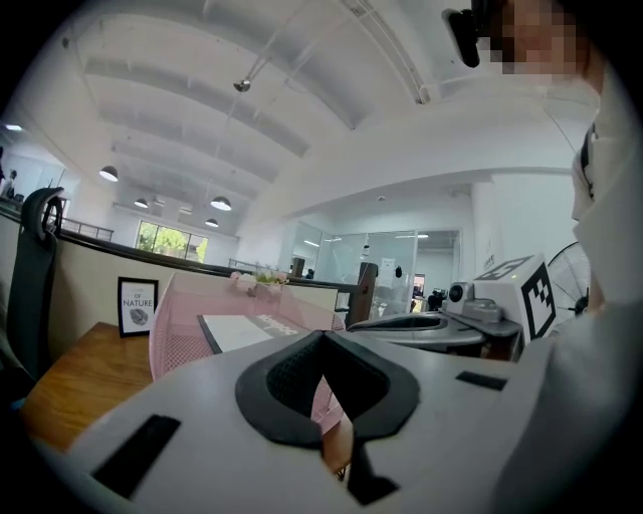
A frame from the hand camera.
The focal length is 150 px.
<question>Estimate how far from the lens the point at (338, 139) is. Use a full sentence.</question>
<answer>The point at (338, 139) sits 2.30 m from the camera.</answer>
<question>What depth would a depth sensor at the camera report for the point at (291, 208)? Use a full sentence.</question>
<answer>The depth of the point at (291, 208) is 2.94 m.</answer>
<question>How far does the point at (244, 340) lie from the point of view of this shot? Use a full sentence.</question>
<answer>Relative to the camera, the point at (244, 340) sits at a depth of 0.17 m.</answer>
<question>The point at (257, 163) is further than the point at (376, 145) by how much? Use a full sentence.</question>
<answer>The point at (257, 163) is farther from the camera than the point at (376, 145) by 1.71 m.</answer>
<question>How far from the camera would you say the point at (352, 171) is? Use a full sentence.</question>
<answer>Measured from the camera, the point at (352, 171) is 1.96 m away.</answer>
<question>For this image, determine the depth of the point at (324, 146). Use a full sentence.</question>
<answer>The point at (324, 146) is at a depth of 2.57 m.</answer>
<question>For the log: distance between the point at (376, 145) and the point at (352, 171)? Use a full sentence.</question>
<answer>The vector from the point at (376, 145) to the point at (352, 171) has a length of 0.49 m.</answer>
